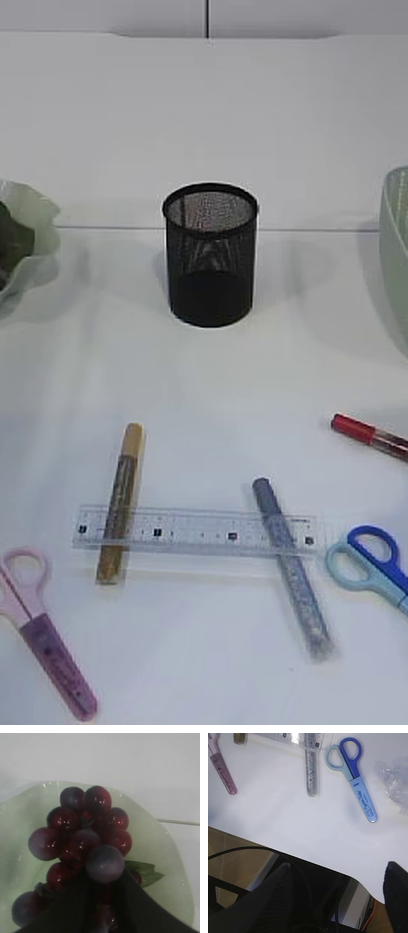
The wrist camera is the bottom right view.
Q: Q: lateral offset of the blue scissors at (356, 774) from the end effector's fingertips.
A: Approximately 0.031 meters right.
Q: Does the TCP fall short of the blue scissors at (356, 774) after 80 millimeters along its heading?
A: Yes
